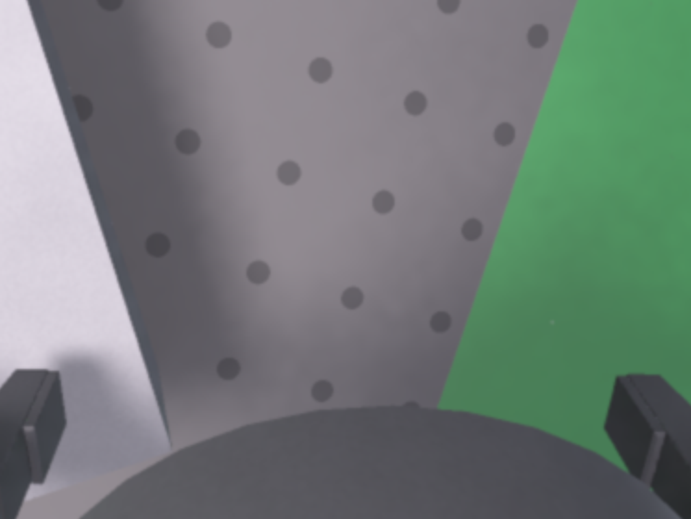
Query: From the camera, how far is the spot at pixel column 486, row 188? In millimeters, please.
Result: 204 mm from the camera.
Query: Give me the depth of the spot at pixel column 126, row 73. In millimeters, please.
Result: 173 mm, roughly.
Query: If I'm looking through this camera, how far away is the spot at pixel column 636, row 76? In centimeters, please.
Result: Roughly 21.0 cm.
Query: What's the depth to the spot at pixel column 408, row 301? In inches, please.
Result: It's about 8.0 in away.
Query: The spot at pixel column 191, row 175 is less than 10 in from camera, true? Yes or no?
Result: yes
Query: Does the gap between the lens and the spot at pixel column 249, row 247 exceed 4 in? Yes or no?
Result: yes
